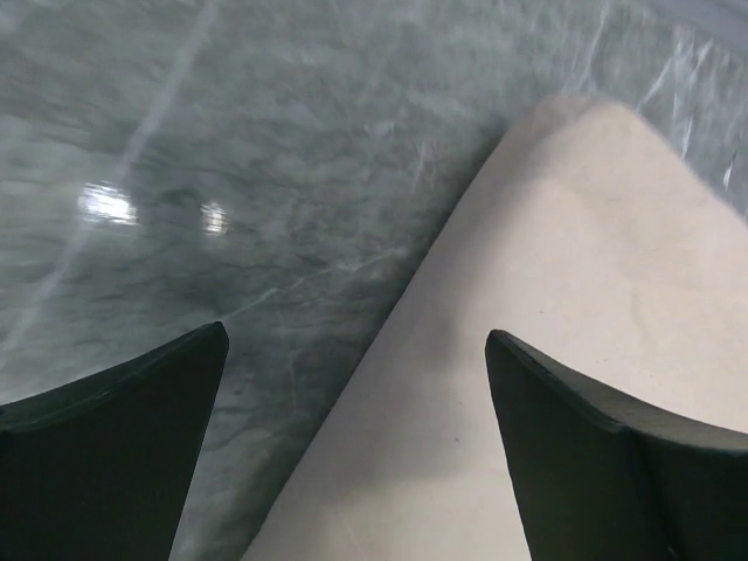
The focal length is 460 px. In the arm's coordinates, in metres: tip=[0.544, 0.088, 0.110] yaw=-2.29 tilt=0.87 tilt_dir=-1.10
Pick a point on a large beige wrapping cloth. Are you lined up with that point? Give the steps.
Large beige wrapping cloth: at (586, 244)
Going straight down, the gripper lands at: (289, 301)
Error right in the image ≈ 0.111 m
Error up in the image ≈ 0.031 m
Image right, in the arm's axes = (cos(yaw), sin(yaw)) = (cos(-2.29), sin(-2.29)) = (-0.659, -0.752)
Image up, in the arm's axes = (-sin(yaw), cos(yaw)) = (0.752, -0.659)
Move = error right × image right + error up × image up = 0.111 × (-0.659, -0.752) + 0.031 × (0.752, -0.659) = (-0.050, -0.104) m
Target = tip + move = (0.544, 0.088) + (-0.050, -0.104) = (0.494, -0.016) m
Distance to move = √((-0.050)² + (-0.104)²) = 0.115 m
Lined up (within 0.02 m)? 0.115 ≥ 0.02, so no
